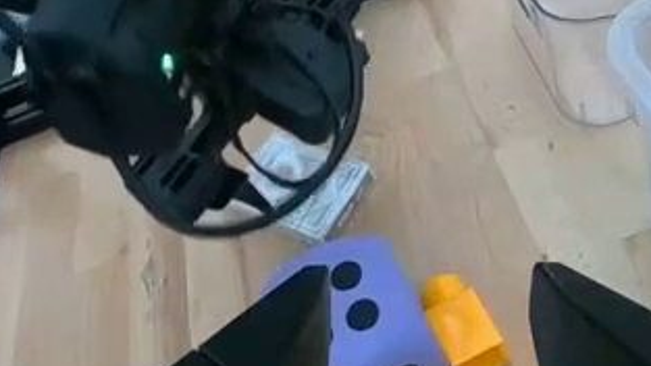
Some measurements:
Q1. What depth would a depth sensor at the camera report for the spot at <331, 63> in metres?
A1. I'd say 0.360 metres.

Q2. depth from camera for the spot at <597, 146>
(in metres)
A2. I'd estimate 0.435 metres.

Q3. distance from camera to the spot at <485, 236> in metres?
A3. Roughly 0.426 metres from the viewpoint.

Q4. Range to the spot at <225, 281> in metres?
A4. Estimated at 0.477 metres.

